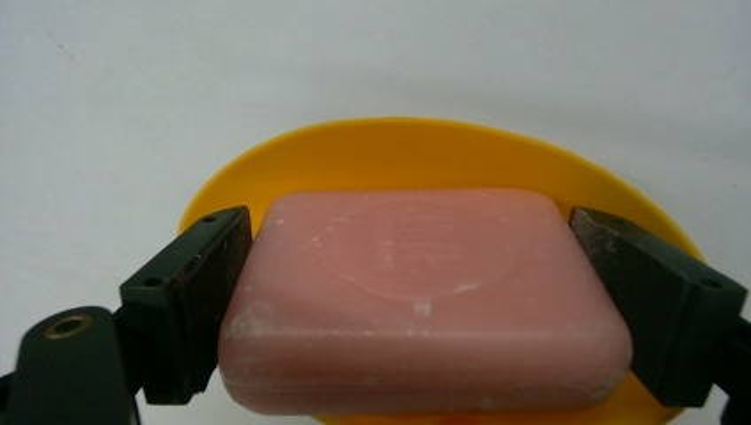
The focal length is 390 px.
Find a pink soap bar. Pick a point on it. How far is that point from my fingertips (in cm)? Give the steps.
Where the fingertips would meet: pixel (405, 234), depth: about 11.2 cm
Pink soap bar: pixel (425, 293), depth: about 7.0 cm
Ahead = object depth - fingertip depth = 7.0 - 11.2 = -4.2 cm
Right of the fingertips: about 0.0 cm
Down from the fingertips: about 0.8 cm
Straight-line distance = sqrt(ahead^2 + right^2 + down^2) = sqrt((-4.2)^2 + 0.0^2 + 0.8^2) = 4.3 cm
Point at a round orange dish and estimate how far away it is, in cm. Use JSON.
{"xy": [425, 147], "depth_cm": 10.6}
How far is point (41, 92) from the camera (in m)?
0.22
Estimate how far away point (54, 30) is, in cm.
23.0
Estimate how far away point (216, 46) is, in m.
0.20
